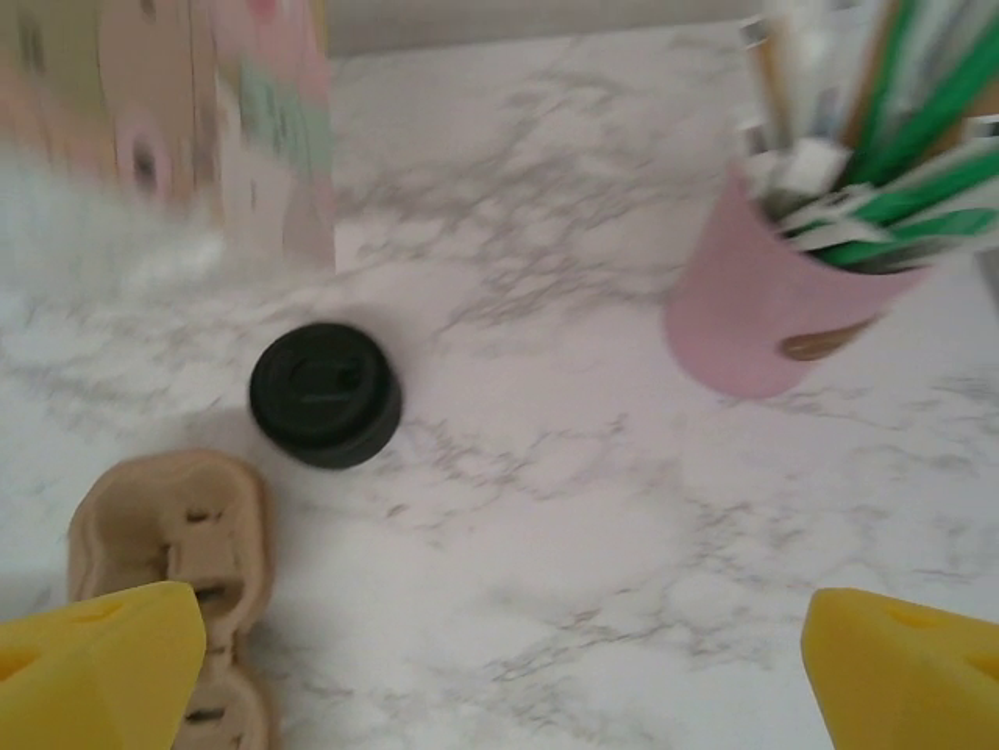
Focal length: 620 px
Operator: Horizontally in the photo, is the path from the brown two-cup carrier at <172, 516> to the black lid at <323, 386> to the right or to the left?
Robot: right
Operator: Is the black lid at <323, 386> skinnier than 4 centimeters?
Robot: no
Operator: If the robot picked up the brown two-cup carrier at <172, 516>, which way would it have to carry it in the image to reach the black lid at <323, 386>, down or up?
Robot: up
